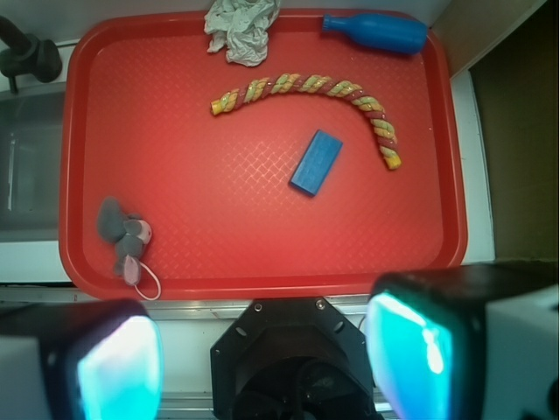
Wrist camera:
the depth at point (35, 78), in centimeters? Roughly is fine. 30
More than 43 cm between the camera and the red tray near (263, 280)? No
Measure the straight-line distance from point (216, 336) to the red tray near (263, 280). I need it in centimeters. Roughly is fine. 7
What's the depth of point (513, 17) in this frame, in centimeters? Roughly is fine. 20
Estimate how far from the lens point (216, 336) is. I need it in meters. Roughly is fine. 0.28
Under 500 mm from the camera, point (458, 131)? Yes
